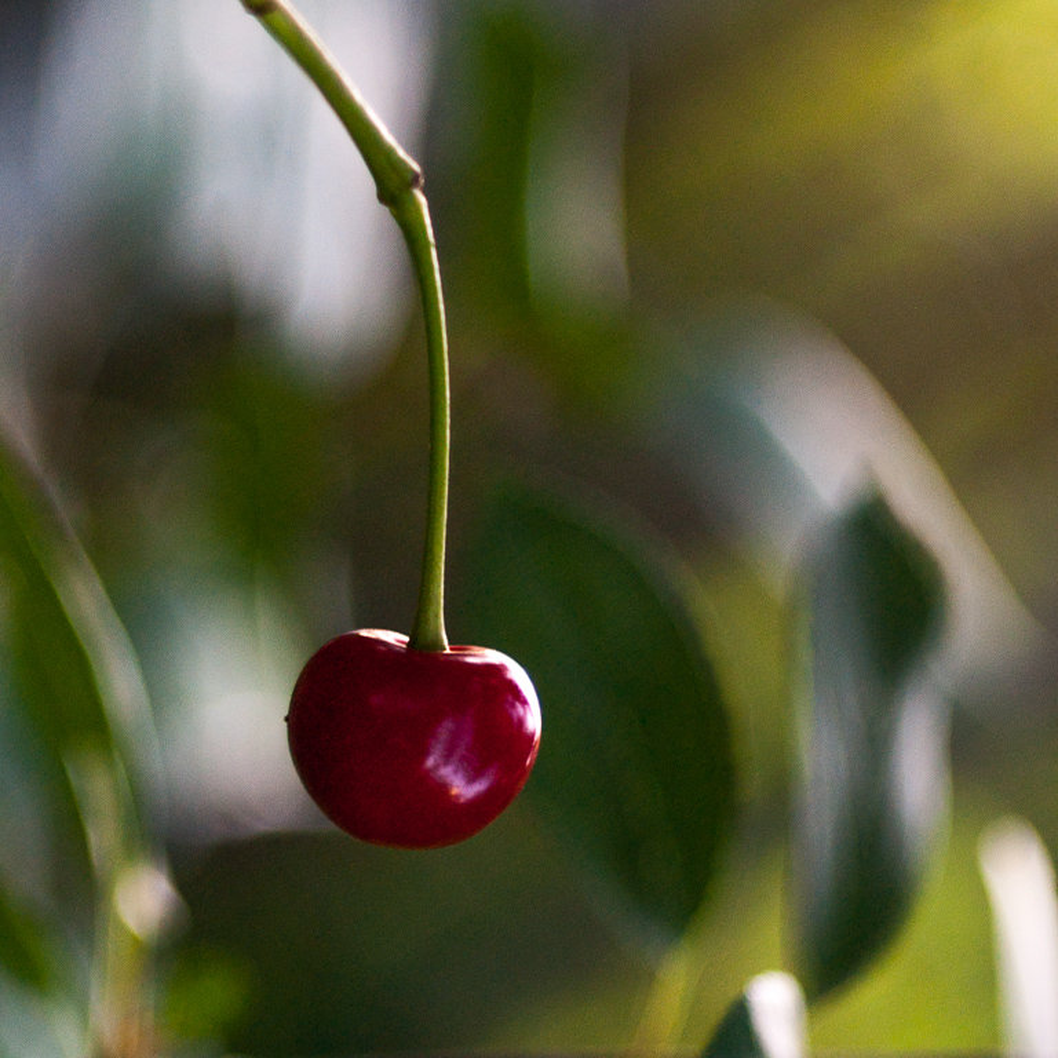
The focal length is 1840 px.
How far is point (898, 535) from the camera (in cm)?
19.2
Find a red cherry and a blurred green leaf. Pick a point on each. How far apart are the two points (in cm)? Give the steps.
Red cherry: at (411, 736), depth ≈ 13.6 cm
Blurred green leaf: at (864, 739), depth ≈ 19.2 cm
Gap in the image plane ≈ 4.4 cm
Depth gap = 19.2 − 13.6 = 5.6 cm
Distance = √(gap in the image plane² + depth gap²) = √(4.4² + 5.6²) = 7.1 cm
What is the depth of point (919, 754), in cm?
19.5
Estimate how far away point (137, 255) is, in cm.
25.8
